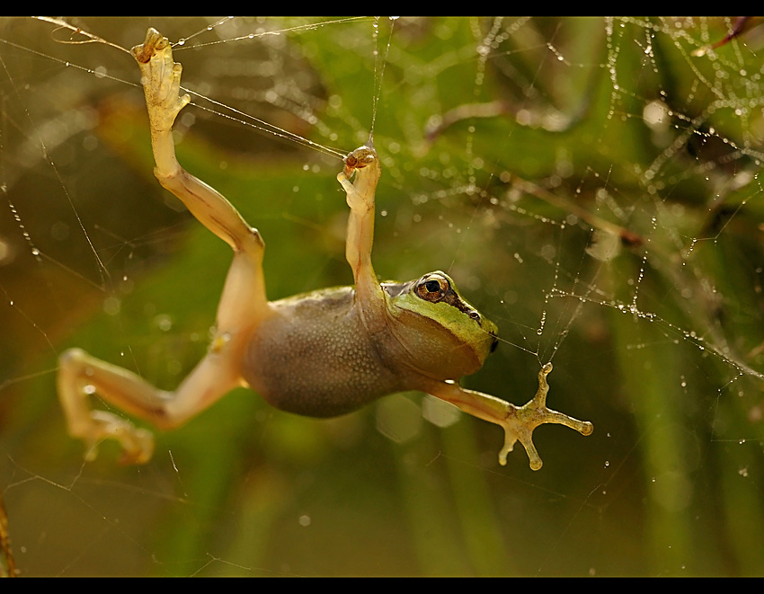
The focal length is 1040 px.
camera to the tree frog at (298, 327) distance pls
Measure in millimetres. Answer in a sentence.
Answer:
Measured from the camera, the tree frog at (298, 327) is 158 mm away.
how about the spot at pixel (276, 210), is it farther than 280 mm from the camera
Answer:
no
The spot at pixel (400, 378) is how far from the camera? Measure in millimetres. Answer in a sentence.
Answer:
Seen from the camera, the spot at pixel (400, 378) lies at a depth of 153 mm.
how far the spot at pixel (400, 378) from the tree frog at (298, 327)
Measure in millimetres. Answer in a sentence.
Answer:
The tree frog at (298, 327) lies at a distance from the spot at pixel (400, 378) of about 18 mm.
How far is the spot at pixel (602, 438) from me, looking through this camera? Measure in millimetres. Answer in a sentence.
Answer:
The distance from the camera to the spot at pixel (602, 438) is 179 mm.
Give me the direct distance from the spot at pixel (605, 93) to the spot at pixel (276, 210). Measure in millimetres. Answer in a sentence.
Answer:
A string stretched from the spot at pixel (605, 93) to the spot at pixel (276, 210) would measure 71 mm.
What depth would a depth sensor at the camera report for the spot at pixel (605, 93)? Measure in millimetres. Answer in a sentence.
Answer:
The spot at pixel (605, 93) is at a depth of 201 mm.
